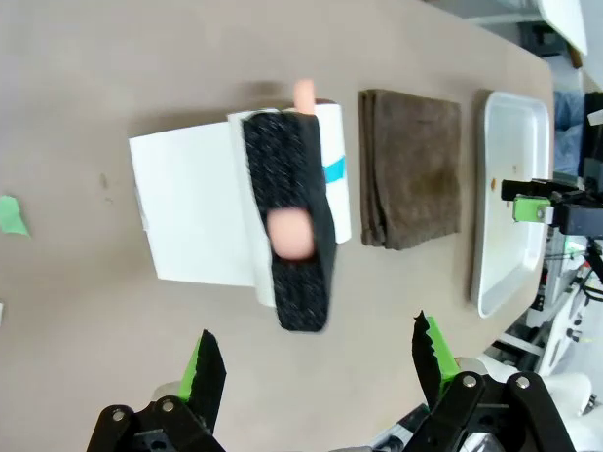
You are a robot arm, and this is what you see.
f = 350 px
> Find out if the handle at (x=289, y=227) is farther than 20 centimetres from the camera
No.
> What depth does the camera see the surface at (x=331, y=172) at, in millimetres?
The surface at (x=331, y=172) sits about 240 millimetres away.
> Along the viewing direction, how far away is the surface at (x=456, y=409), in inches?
Approximately 3.2 inches.
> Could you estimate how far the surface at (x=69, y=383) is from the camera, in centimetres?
21.0 centimetres from the camera.
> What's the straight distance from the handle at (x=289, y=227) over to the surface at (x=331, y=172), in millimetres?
It's about 130 millimetres.
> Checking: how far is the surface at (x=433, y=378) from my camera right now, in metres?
Around 0.105 metres.
